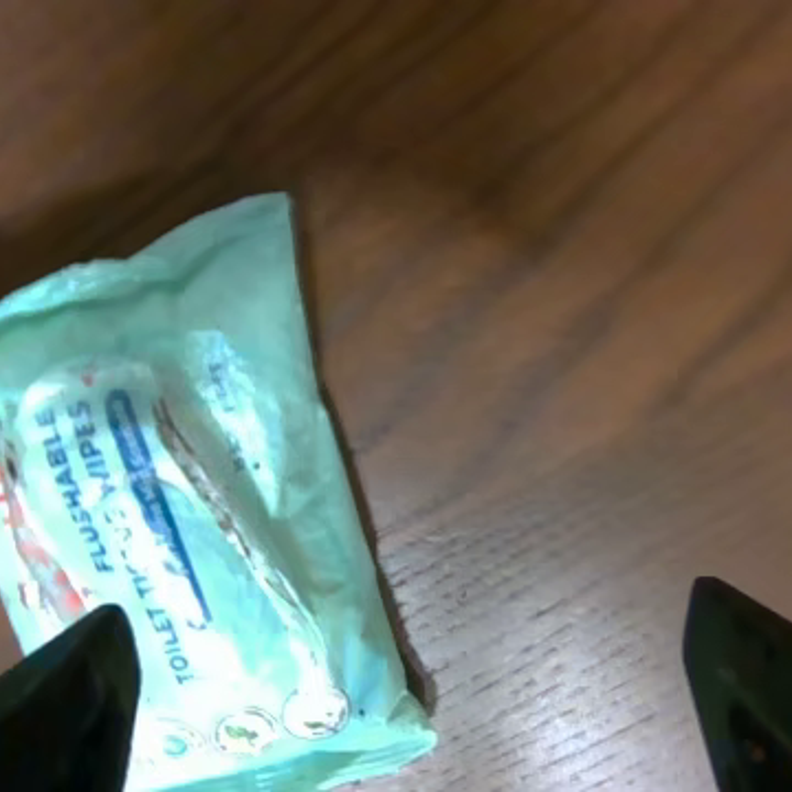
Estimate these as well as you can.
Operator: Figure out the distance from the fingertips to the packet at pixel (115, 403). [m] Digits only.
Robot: 0.061
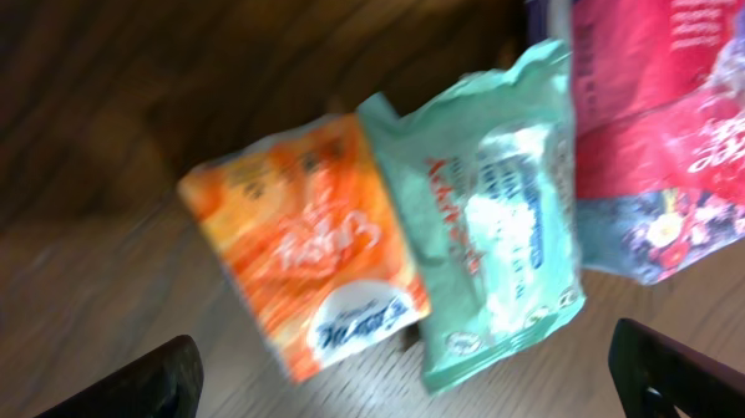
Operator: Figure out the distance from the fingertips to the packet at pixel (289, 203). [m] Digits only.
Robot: 0.052
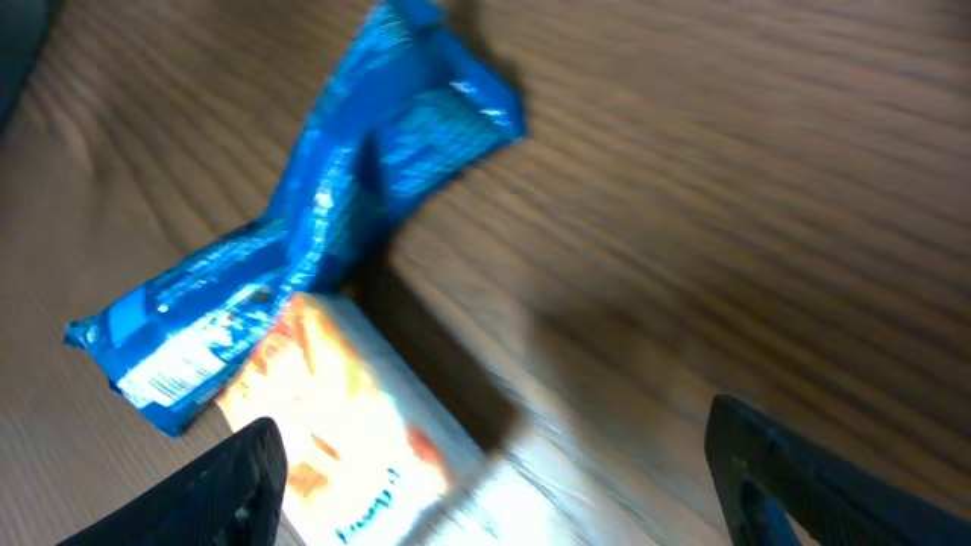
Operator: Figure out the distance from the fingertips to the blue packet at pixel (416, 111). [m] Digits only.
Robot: 0.098
